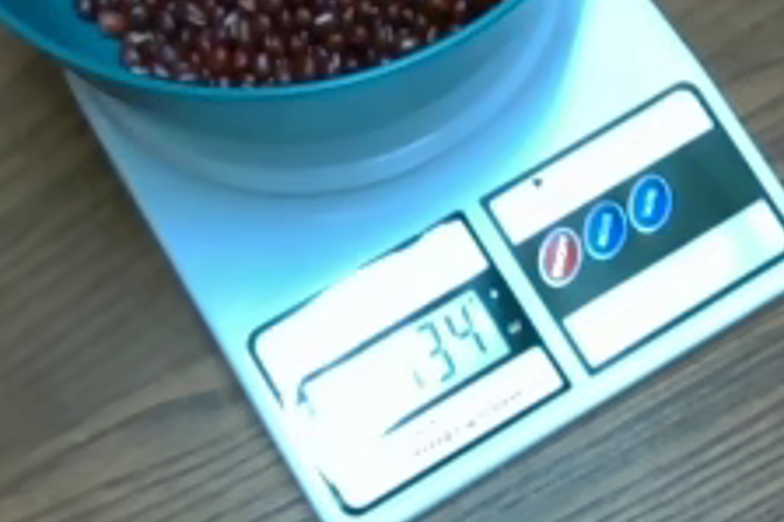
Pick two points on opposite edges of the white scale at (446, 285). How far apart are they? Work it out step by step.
True size: about 15.2 cm
Opposite edges: (208, 321), (683, 44)
Apparent size = sqrt((683 - 208)^2 + (321 - 44)^2) = 550 px
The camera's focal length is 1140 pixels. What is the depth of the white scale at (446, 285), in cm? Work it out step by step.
Depth = focal length * true size / apparent size = 1140 * 15.2 / 550 = 31.5 cm
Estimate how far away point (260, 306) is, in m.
0.307
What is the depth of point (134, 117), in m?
0.302
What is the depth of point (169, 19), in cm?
29.7
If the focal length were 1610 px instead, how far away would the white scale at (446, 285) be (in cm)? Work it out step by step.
Depth = focal length * true size / apparent size = 1610 * 15.2 / 550 = 44.5 cm
